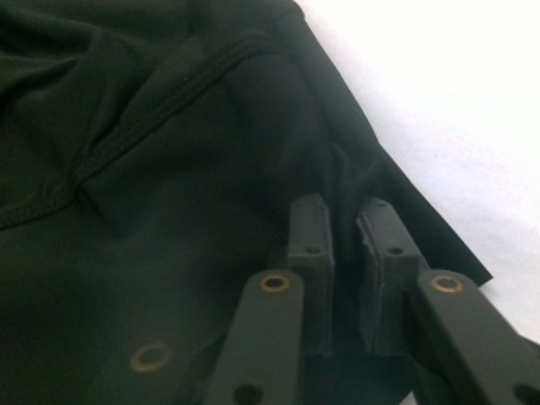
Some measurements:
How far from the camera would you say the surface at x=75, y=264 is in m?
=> It's 0.128 m away.
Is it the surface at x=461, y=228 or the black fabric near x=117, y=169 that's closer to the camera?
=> the surface at x=461, y=228
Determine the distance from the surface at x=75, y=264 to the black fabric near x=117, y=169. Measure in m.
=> I'd say 0.035 m.
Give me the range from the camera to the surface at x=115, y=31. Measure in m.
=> 0.171 m from the camera.
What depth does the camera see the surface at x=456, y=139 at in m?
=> Roughly 0.128 m from the viewpoint.
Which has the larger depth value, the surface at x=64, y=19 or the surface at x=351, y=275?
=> The surface at x=64, y=19 is deeper.
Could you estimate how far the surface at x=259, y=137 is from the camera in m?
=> The camera is 0.125 m from the surface at x=259, y=137.
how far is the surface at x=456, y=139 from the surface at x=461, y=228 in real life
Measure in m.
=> Estimated: 0.037 m.
